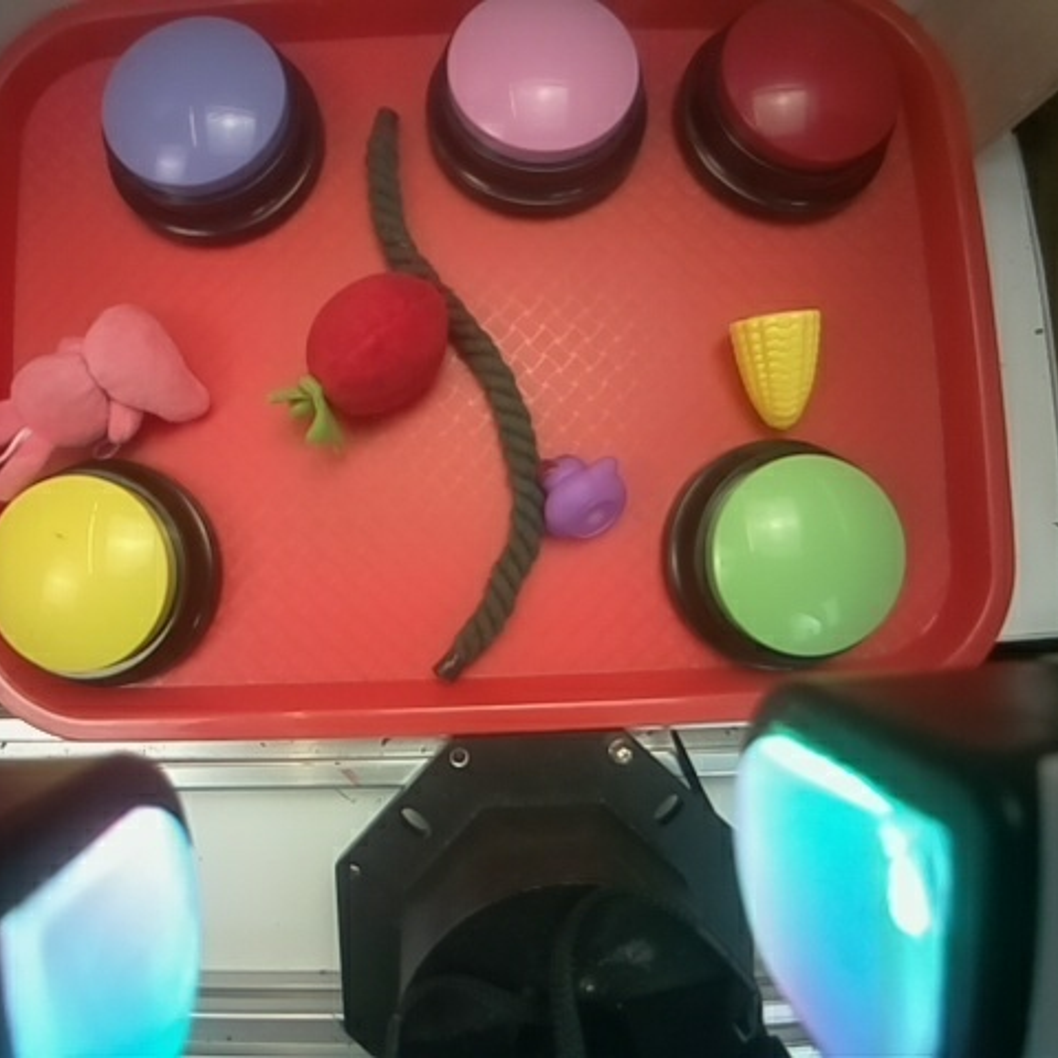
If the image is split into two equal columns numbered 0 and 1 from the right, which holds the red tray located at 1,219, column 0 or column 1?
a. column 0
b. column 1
b
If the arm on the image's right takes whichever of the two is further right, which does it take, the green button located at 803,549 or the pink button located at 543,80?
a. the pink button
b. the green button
b
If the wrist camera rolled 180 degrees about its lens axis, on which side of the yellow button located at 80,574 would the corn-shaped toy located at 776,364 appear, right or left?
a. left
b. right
a
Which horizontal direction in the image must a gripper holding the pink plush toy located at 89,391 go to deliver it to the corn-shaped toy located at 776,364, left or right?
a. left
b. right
b
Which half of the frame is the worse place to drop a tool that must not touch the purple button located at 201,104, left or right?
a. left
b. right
a
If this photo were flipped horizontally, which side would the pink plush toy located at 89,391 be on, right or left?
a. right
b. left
a
